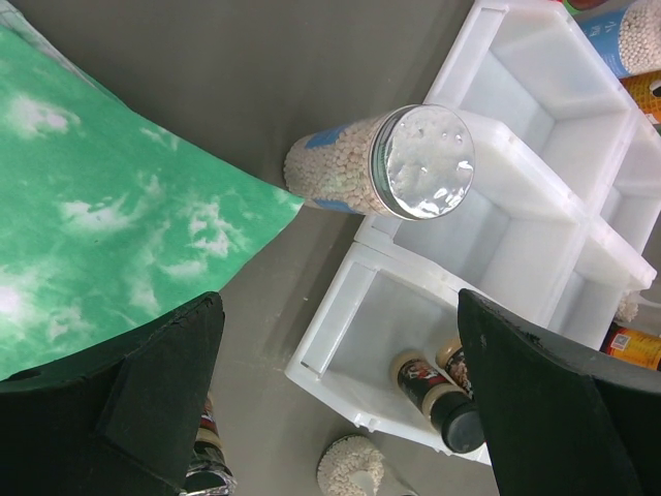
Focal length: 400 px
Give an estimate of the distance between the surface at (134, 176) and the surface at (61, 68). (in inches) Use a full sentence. The surface at (134, 176) and the surface at (61, 68) are 2.7 in apart.
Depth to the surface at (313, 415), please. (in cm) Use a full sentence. The surface at (313, 415) has a depth from the camera of 36.4 cm.
